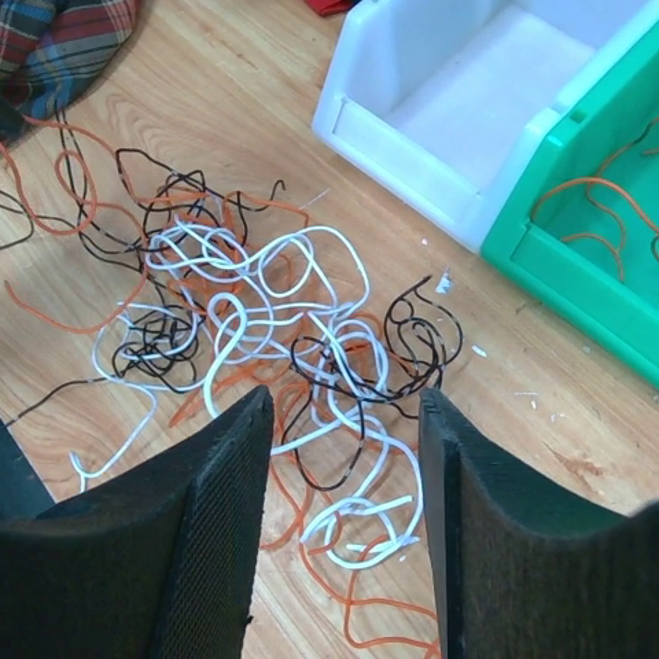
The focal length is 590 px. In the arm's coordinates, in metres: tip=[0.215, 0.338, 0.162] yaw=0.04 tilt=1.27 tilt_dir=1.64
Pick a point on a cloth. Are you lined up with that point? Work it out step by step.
Cloth: pixel (43, 44)
Going straight down, the gripper lands at: (387, 487)
Gap right in the image ≈ -0.216 m
Gap up in the image ≈ 0.271 m
Image right, in the arm's axes = (cos(yaw), sin(yaw)) = (cos(0.04), sin(0.04)) = (0.999, 0.040)
Image up, in the arm's axes = (-sin(yaw), cos(yaw)) = (-0.040, 0.999)
Move = gap right × image right + gap up × image up = -0.216 × (0.999, 0.040) + 0.271 × (-0.040, 0.999) = (-0.227, 0.262) m
New position = tip + move = (0.215, 0.338) + (-0.227, 0.262) = (-0.012, 0.600) m
Length of the move = √((-0.227)² + 0.262²) = 0.347 m
Lined up (within 0.02 m)? 0.347 ≥ 0.02, so no
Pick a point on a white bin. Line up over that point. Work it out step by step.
White bin: pixel (459, 74)
Going straight down, the gripper lands at: (387, 487)
Gap right in the image ≈ 0.047 m
Gap up in the image ≈ 0.250 m
Image right, in the arm's axes = (cos(yaw), sin(yaw)) = (cos(0.04), sin(0.04)) = (0.999, 0.040)
Image up, in the arm's axes = (-sin(yaw), cos(yaw)) = (-0.040, 0.999)
Move = gap right × image right + gap up × image up = 0.047 × (0.999, 0.040) + 0.250 × (-0.040, 0.999) = (0.037, 0.252) m
New position = tip + move = (0.215, 0.338) + (0.037, 0.252) = (0.252, 0.590) m
Length of the move = √(0.037² + 0.252²) = 0.255 m
Lined up before the move (within 0.02 m)? 0.255 ≥ 0.02, so no
